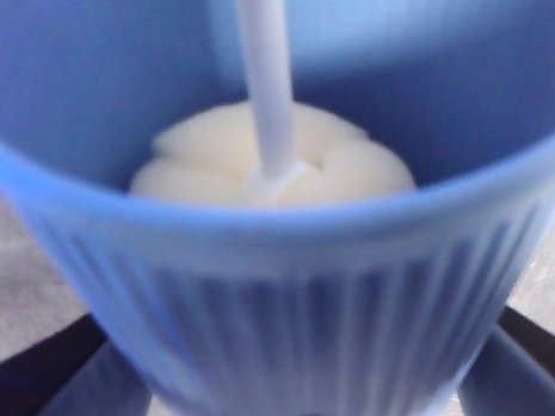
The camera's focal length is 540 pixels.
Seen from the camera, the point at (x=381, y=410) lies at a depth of 73 mm.
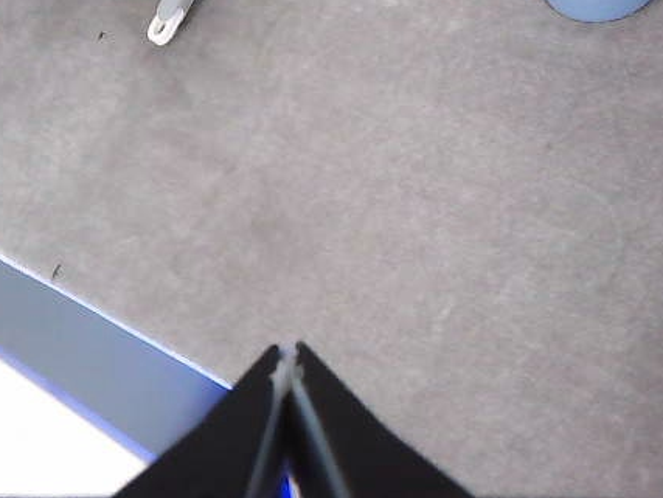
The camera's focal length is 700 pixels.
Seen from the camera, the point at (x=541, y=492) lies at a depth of 298 mm.
